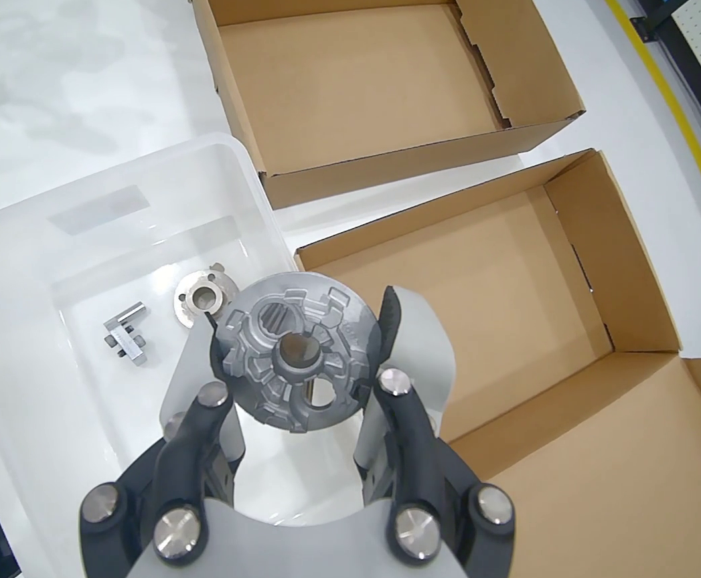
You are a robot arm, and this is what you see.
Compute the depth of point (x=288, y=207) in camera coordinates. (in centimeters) 29.9
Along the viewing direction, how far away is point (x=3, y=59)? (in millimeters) 258
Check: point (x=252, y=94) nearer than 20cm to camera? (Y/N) N
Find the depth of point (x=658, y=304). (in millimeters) 315
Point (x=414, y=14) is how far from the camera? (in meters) 0.370
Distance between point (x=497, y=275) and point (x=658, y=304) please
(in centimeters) 14.6
